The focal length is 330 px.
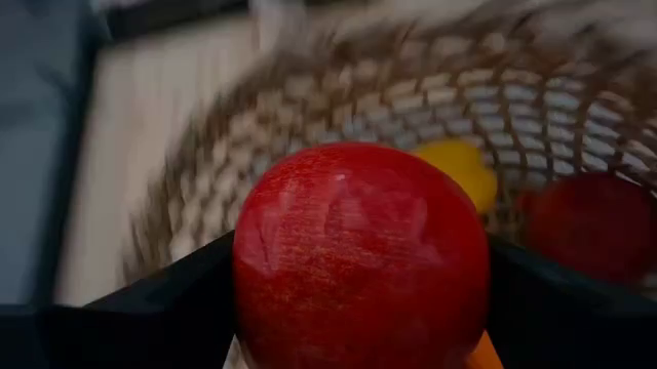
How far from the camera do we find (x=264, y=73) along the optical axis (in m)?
0.177

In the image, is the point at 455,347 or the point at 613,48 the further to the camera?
the point at 613,48

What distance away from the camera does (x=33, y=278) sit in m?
0.351

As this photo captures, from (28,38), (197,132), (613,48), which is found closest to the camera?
(613,48)

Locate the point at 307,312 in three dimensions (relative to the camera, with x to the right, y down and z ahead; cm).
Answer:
(-0.6, 3.0, 7.9)

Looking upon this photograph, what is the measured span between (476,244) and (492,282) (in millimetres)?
10

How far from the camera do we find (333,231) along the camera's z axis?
0.081m

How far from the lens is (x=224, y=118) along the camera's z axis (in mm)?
187

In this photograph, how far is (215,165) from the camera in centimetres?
20.5

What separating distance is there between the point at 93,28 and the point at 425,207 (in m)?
0.578

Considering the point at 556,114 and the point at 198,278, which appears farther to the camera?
the point at 556,114

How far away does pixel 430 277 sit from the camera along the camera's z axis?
0.080 meters

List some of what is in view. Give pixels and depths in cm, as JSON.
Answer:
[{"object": "red apple", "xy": [359, 255], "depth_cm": 8.0}]

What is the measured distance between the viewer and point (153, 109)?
1.377 ft

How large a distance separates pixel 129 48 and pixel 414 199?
0.526 m

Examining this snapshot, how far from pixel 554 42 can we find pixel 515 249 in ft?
0.298

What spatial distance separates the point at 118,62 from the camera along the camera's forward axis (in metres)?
0.460

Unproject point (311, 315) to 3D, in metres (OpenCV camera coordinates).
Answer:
(-0.005, 0.030, 0.079)
